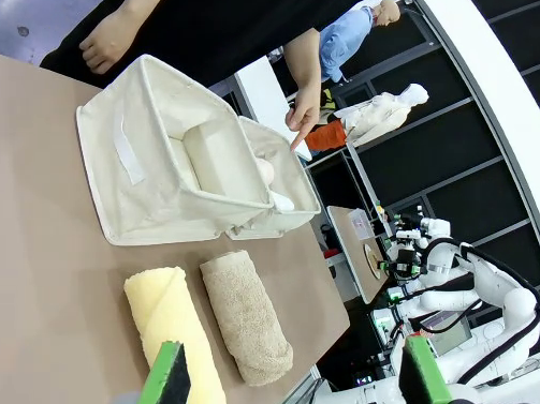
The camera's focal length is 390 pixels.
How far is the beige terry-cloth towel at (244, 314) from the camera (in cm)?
58.9
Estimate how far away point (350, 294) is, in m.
2.20
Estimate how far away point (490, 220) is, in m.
3.91
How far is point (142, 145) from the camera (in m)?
0.43
